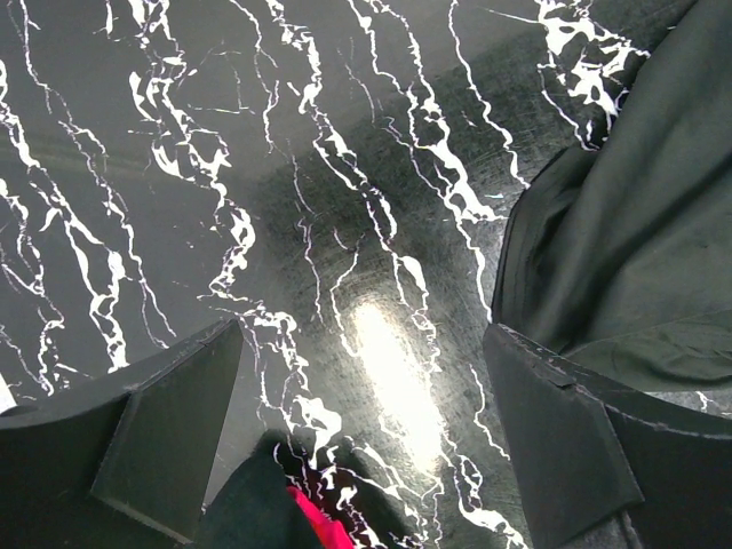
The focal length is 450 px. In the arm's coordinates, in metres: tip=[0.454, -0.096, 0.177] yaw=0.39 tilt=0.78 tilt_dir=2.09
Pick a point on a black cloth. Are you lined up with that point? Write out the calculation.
Black cloth: at (615, 268)
Where the gripper would land if lowered straight down: (394, 286)
Offset right in the picture ≈ 0.143 m
Offset up in the picture ≈ 0.016 m
Picture right, in the arm's axes = (cos(yaw), sin(yaw)) = (cos(0.39), sin(0.39)) = (0.925, 0.380)
Picture up, in the arm's axes = (-sin(yaw), cos(yaw)) = (-0.380, 0.925)
Move = offset right × picture right + offset up × picture up = 0.143 × (0.925, 0.380) + 0.016 × (-0.380, 0.925) = (0.126, 0.069) m
Target = tip + move = (0.454, -0.096) + (0.126, 0.069) = (0.580, -0.027) m
Length of the move = √(0.126² + 0.069²) = 0.144 m
Lined up (within 0.02 m)? 0.144 ≥ 0.02, so no
